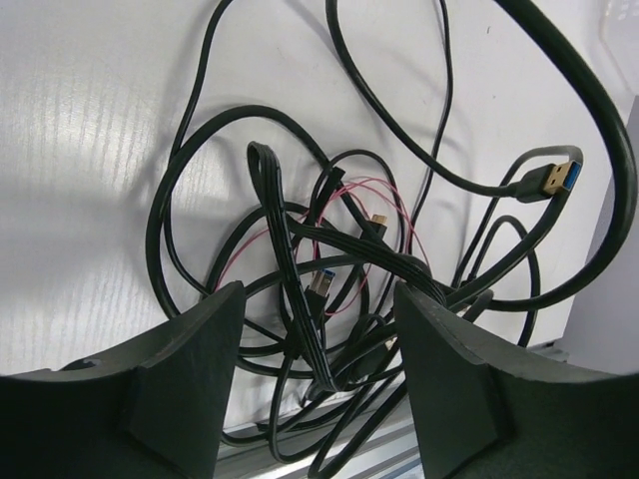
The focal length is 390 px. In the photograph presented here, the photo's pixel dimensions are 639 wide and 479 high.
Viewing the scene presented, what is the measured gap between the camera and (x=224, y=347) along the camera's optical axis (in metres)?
0.124

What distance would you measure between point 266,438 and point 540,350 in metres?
0.563

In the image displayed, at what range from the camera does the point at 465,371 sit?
7.6cm

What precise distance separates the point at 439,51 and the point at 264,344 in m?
0.235

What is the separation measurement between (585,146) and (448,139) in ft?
1.090

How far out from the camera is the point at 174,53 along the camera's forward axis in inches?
6.48

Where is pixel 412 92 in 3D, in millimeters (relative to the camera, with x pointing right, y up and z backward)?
(70, 109, -263)

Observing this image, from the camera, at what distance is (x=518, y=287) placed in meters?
0.468

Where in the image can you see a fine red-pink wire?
[403,211]

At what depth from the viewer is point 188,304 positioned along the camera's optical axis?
0.197 meters

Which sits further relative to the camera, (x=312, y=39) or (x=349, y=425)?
(x=349, y=425)

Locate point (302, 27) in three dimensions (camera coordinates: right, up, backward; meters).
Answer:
(-0.004, 0.116, -0.199)

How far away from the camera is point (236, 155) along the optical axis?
0.633 ft

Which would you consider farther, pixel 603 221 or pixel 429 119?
pixel 603 221

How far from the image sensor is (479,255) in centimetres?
36.8

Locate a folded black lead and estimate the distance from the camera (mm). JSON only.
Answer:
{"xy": [276, 210], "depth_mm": 149}

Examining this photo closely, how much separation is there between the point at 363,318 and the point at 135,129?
0.632 feet

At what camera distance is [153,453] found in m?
0.074

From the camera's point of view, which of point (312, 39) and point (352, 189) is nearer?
point (312, 39)
